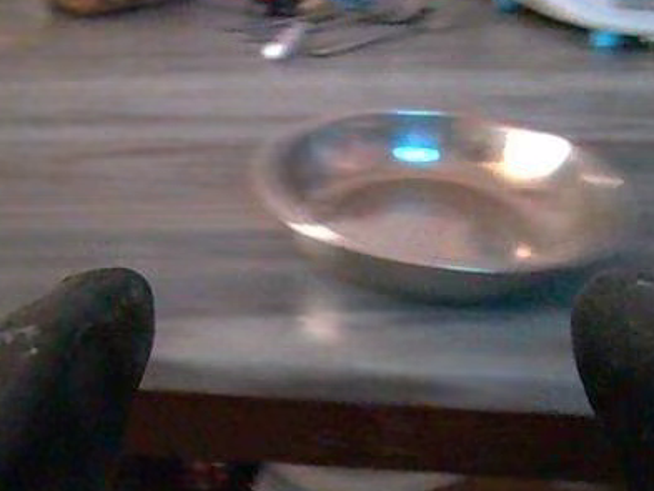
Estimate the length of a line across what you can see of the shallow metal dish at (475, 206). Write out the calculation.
Real span ~ 13.8 cm
Opposite edges: (268, 206), (629, 206)
Span in the image = 629 - 268 = 361 px
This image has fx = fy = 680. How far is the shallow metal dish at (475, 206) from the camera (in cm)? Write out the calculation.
Distance from the camera = focal length * real span / span in the image = 680 * 13.8 / 361 = 26.0 cm
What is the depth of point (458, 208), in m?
0.28
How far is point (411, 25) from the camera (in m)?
0.56
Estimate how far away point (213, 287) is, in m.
0.24
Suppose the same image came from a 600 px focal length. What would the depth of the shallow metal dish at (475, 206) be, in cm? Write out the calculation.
Distance from the camera = focal length * real span / span in the image = 600 * 13.8 / 361 = 22.9 cm
